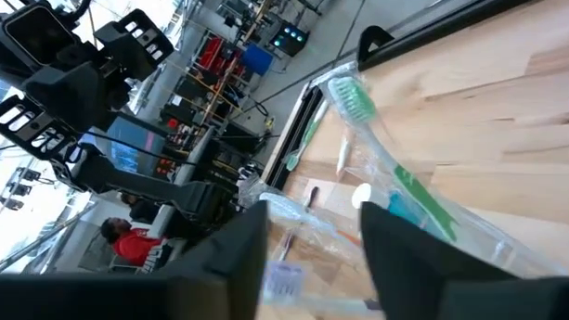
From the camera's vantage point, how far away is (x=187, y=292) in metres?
0.042

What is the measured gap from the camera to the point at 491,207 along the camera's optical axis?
24.5 cm

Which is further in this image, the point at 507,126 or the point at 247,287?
the point at 507,126

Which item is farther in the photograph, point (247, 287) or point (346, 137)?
point (346, 137)

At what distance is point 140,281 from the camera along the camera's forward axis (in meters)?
0.035

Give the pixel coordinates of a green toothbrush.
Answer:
(388, 160)

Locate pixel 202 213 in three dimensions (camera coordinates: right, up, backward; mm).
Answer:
(-159, -105, -587)

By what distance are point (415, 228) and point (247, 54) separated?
5.806 metres

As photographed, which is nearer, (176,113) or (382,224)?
(382,224)

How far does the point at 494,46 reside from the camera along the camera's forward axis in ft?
1.048

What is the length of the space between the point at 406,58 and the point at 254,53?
17.838ft

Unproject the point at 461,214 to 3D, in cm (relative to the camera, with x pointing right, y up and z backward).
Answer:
(15.6, -4.8, -26.2)

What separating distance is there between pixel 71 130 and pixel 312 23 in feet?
16.952

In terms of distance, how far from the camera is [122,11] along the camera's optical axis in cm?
457.7

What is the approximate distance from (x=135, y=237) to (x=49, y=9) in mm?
2980

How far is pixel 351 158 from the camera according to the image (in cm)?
46.7

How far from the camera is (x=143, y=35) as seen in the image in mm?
331

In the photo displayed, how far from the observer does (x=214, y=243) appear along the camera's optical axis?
72mm
